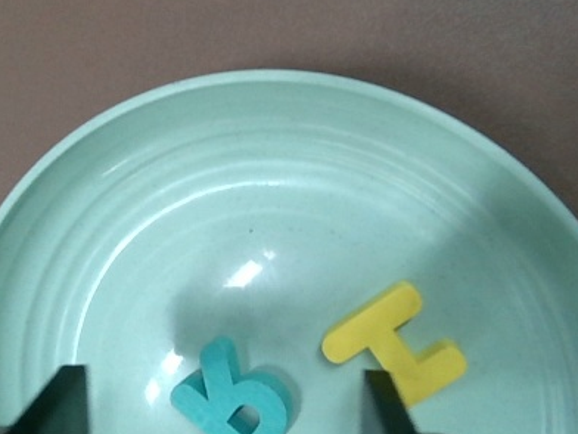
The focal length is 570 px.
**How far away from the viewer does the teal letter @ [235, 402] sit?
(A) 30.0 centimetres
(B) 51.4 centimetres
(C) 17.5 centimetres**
(C)

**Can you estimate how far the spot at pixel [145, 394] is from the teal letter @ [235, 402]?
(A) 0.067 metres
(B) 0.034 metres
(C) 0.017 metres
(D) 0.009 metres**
(B)

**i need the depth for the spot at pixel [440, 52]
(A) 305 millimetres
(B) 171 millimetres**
(B)

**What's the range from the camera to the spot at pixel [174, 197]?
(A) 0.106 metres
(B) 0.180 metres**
(B)

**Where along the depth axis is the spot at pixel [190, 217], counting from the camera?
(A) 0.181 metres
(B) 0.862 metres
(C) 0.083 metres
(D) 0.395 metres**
(A)

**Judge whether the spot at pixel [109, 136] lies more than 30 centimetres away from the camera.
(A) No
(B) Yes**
(A)

